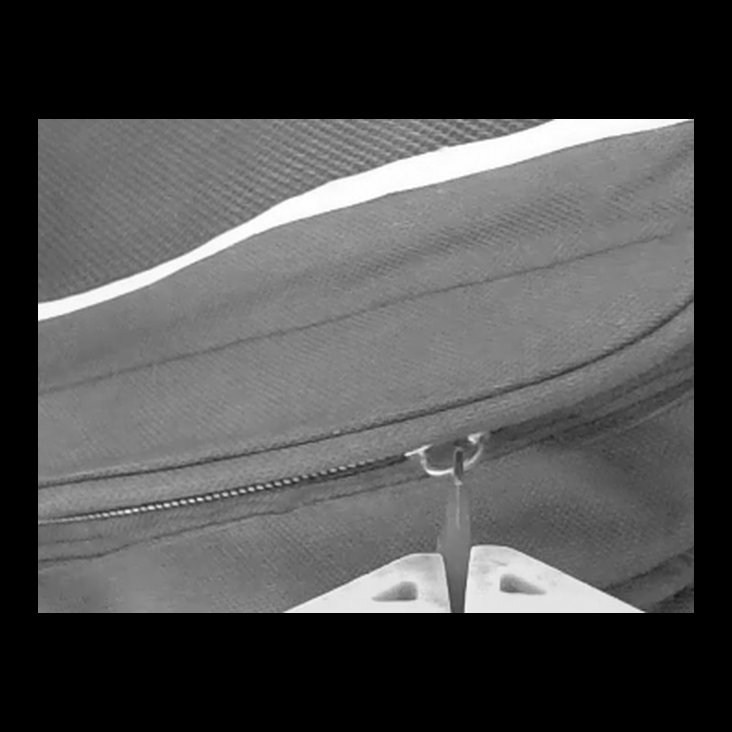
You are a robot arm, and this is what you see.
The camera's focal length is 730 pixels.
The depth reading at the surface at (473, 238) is 14 centimetres.
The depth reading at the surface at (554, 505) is 14 centimetres.
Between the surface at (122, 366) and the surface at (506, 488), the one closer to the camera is the surface at (506, 488).
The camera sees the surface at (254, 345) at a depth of 16 centimetres.
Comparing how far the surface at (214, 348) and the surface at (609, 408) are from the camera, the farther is the surface at (214, 348).
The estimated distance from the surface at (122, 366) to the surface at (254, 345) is 4 centimetres.
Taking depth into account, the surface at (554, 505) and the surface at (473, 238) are 5 centimetres apart.
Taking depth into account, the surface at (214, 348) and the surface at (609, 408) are 8 centimetres apart.
